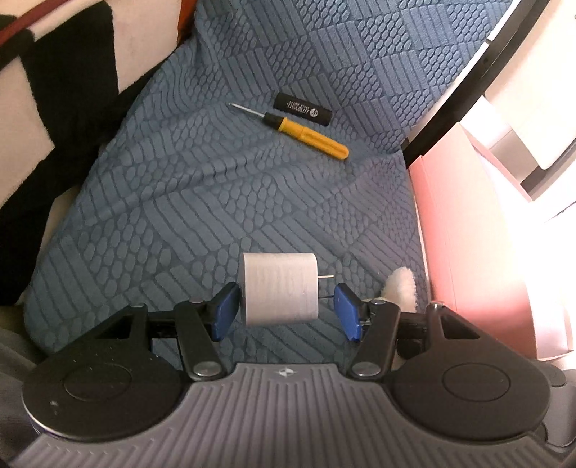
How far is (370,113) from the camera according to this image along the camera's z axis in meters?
0.359

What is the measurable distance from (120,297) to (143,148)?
0.139 m

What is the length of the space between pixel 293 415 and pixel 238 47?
0.368 meters

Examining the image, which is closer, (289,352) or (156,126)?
(289,352)

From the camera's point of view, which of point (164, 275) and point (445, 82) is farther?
point (445, 82)

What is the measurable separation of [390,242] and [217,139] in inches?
9.04

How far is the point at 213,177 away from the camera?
0.240m

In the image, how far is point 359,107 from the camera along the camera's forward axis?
35.5 centimetres

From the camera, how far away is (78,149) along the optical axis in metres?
0.172

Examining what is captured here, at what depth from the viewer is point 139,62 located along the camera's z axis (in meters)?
0.209

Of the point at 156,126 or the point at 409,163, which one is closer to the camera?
the point at 156,126

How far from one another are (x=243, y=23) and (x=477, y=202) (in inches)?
14.24

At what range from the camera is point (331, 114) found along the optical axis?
364mm

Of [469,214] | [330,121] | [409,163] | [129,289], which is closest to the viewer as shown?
[129,289]

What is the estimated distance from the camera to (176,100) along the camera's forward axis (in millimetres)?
264

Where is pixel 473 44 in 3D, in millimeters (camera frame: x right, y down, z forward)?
(258, -253, 235)

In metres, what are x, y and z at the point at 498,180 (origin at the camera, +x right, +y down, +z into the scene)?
(0.401, -0.087, 0.386)

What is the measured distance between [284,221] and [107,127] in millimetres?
202

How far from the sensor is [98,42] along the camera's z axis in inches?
5.27

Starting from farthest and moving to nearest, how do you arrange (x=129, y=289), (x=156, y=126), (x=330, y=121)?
(x=330, y=121), (x=156, y=126), (x=129, y=289)

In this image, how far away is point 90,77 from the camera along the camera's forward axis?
0.148 meters

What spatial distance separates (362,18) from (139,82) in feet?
0.911

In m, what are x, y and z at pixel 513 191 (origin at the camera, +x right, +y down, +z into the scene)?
(0.457, -0.070, 0.393)
